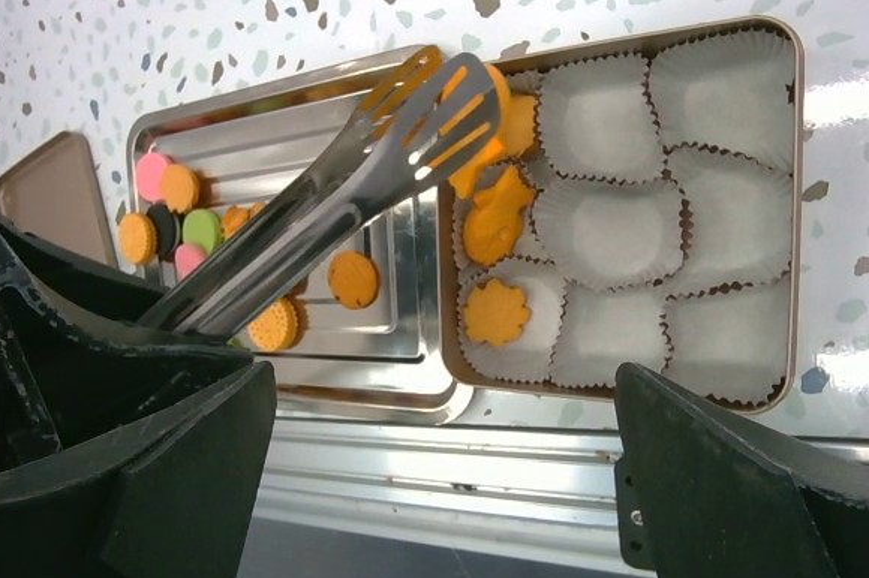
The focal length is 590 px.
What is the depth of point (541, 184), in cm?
34.7
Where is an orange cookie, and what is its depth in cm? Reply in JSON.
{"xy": [352, 276], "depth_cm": 43.9}
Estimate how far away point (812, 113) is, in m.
0.298
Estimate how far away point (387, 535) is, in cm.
45.2
